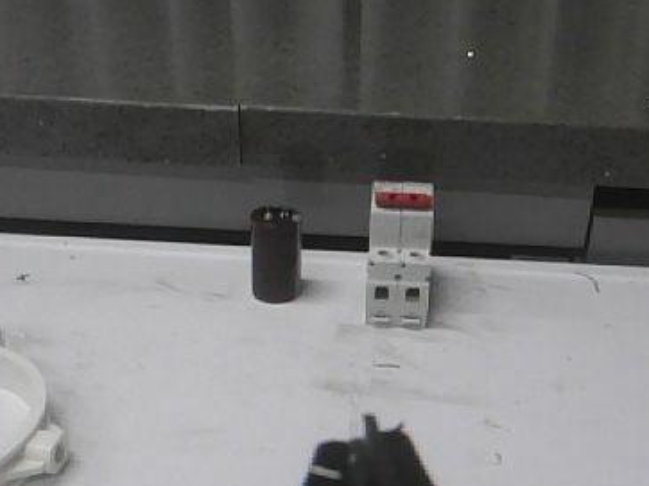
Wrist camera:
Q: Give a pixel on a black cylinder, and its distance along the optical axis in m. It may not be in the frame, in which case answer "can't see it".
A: (273, 251), 0.51 metres
